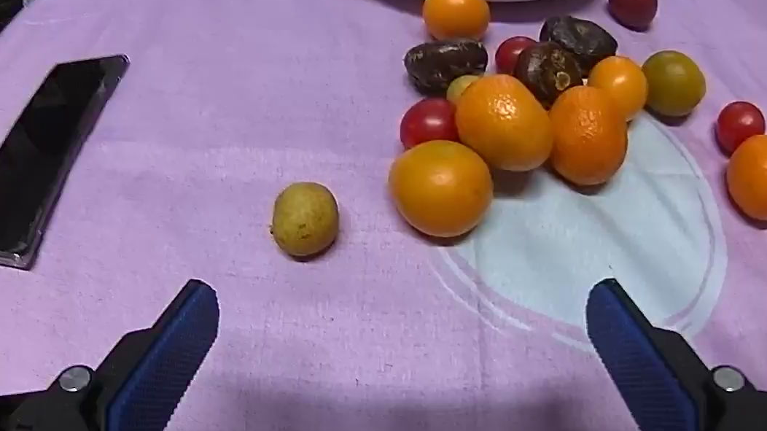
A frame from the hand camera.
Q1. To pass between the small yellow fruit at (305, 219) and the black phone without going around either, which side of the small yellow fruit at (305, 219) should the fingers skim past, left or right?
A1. Left

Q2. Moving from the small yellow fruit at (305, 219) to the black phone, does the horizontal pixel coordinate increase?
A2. No

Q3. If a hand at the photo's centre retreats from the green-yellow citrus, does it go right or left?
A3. Left

